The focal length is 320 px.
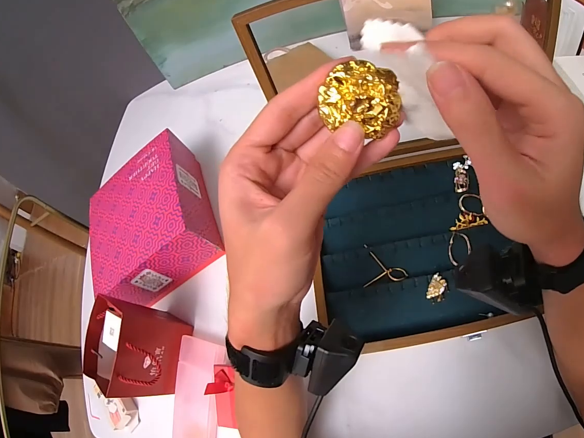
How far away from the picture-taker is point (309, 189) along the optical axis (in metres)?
0.15

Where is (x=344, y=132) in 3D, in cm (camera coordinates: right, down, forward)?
(2.4, -4.2, 15.0)

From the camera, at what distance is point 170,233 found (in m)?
0.40

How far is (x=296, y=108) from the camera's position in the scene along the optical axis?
6.41 inches

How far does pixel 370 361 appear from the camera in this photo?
0.36 m

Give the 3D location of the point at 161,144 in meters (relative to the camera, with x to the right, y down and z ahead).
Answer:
(-0.225, -0.124, 0.494)

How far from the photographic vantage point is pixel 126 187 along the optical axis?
491 mm

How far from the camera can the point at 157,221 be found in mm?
421

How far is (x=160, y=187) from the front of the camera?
1.467 ft

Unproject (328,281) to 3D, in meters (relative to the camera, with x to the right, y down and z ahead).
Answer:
(0.046, 0.078, 0.392)

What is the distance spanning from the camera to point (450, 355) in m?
0.33

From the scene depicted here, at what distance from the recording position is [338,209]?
0.43 m
